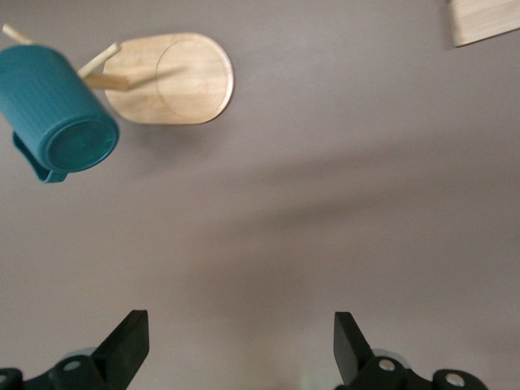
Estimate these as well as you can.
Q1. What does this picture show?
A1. A teal mug hangs on a wooden holder with pegs and a rounded base on a plain surface, with another piece of wood in the top right corner and two black gripper fingers at the bottom.

Q2. How far does the cup seen at (57, 114) lie from the point of view of this shot?
A2. 26.6 centimetres

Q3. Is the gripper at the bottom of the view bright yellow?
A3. No, the gripper's fingers are black.

Q4. how much do we translate the arm in the plane perpendicular to the gripper's axis to target the cup seen at (57, 114)
A4. left by 16.5 centimetres, up by 12.5 centimetres

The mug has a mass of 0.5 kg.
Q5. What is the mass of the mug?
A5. 0.5 kg

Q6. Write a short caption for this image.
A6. A robot gripper's view of a teal mug hanging on a wooden stand.

